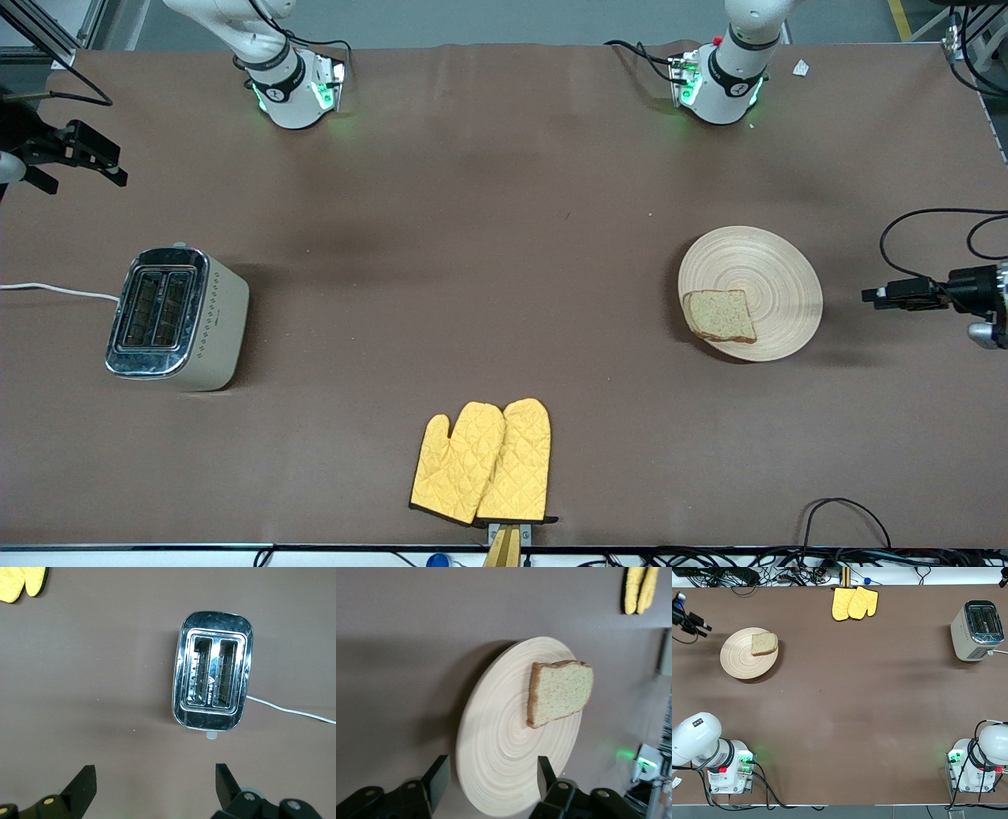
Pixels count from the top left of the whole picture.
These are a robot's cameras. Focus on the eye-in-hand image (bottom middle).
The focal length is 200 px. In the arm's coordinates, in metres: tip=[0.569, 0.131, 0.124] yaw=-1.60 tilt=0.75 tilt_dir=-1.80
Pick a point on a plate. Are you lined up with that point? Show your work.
Plate: pixel (509, 740)
Spot straight below the gripper: (429, 729)
Error right in the image: about 0.129 m
Error up in the image: about -0.054 m
Image right, in the arm's axes = (cos(yaw), sin(yaw)) = (cos(-1.60), sin(-1.60)) = (-0.029, -1.000)
Image up, in the arm's axes = (-sin(yaw), cos(yaw)) = (1.000, -0.029)
Move = error right * image right + error up * image up = 0.129 * (-0.029, -1.000) + (-0.054) * (1.000, -0.029) = (-0.058, -0.127) m
Goal = tip + move = (0.569, 0.131) + (-0.058, -0.127) = (0.511, 0.004) m
Distance to move = sqrt((-0.058)^2 + (-0.127)^2) = 0.140 m
Lined up (within 0.02 m)? 0.140 >= 0.02, so no
